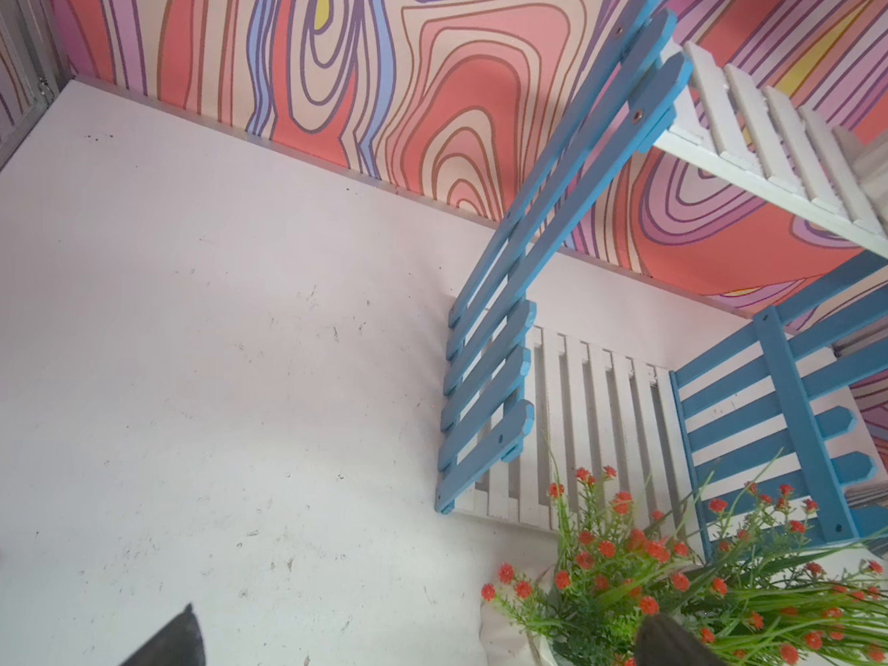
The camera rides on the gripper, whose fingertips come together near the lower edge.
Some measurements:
<question>How far away along the pointing direction is the red-orange plants at (637,580) from the gripper fingertips? Use cm.</question>
<answer>Roughly 10.8 cm.</answer>
<question>To get my fingers lined up with the red-orange plants at (637,580), which way and how far do I move sideways? Use cm.</question>
<answer>Right: 12.2 cm.</answer>
